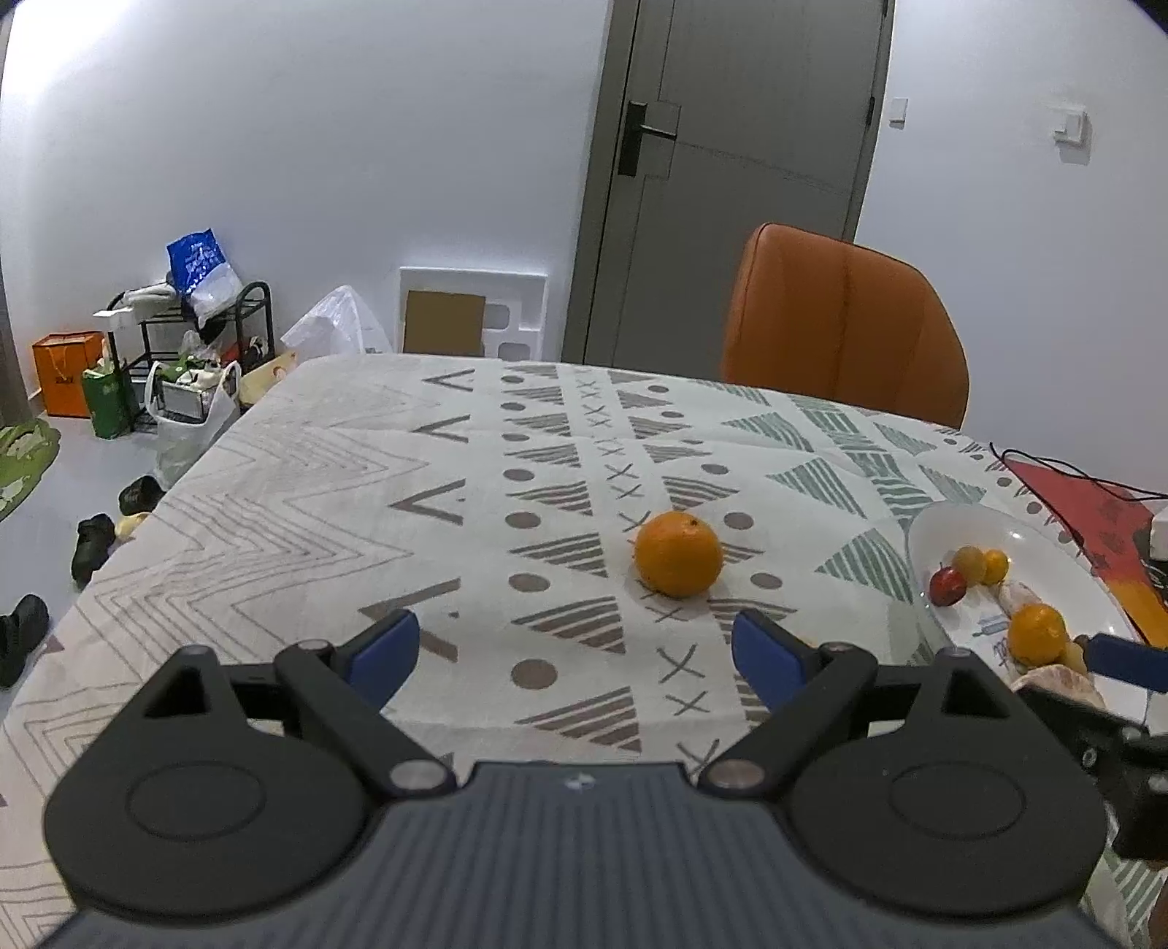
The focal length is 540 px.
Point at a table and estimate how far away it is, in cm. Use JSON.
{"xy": [306, 468], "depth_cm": 30.3}
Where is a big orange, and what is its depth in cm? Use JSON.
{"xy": [677, 553], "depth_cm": 25.0}
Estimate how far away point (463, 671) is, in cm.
20.7
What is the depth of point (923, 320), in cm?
72.7
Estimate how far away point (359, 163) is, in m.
1.322
